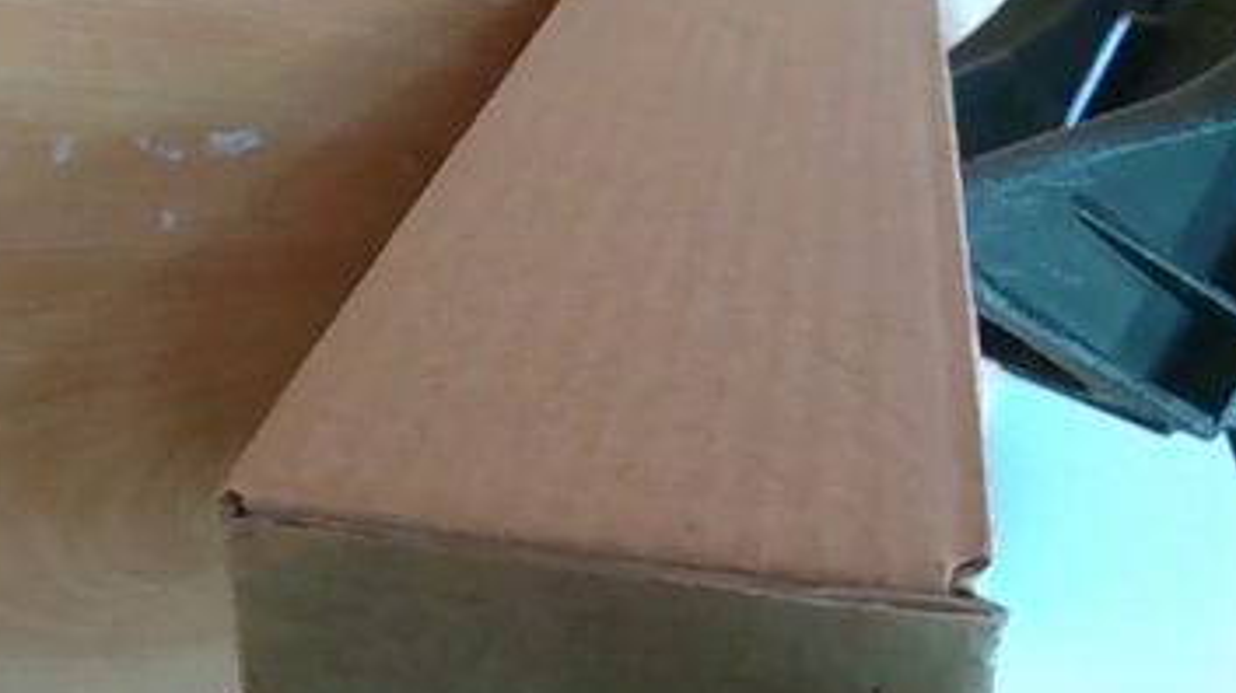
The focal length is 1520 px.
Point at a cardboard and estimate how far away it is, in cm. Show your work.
Location: (614, 516)
Endpoints: (243, 637), (996, 637)
Apparent size = 996 − 243 = 753 px
Real size ≈ 5.1 cm
Distance from the camera = focal length × real size ÷ apparent size = 1520 × 5.1 ÷ 753 = 10.3 cm
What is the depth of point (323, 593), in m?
0.103
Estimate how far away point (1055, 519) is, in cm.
78.3
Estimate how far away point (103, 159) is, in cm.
15.6
